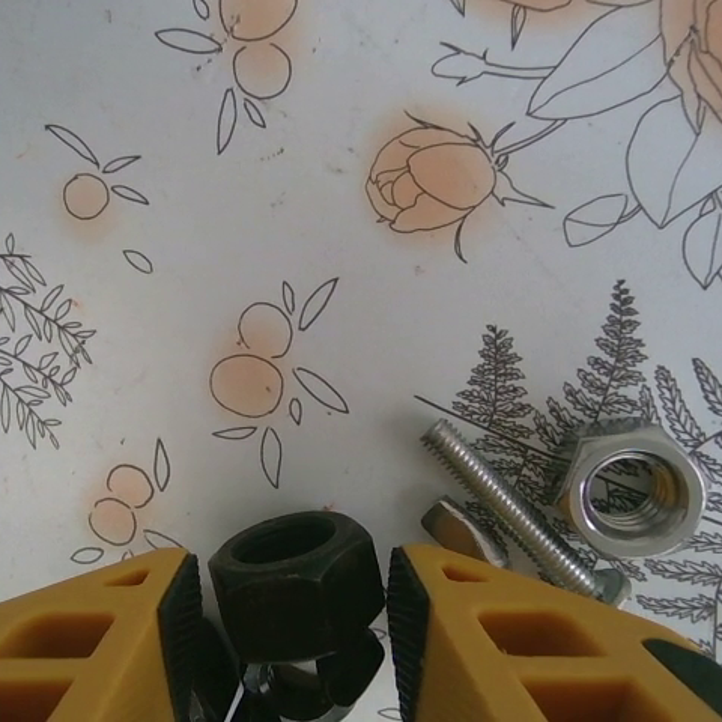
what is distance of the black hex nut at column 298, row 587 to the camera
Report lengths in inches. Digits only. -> 3.2
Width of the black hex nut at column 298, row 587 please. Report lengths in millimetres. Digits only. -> 24
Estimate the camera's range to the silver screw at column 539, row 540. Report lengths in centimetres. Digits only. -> 8.9
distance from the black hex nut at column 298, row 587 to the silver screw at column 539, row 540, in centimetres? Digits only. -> 3.7
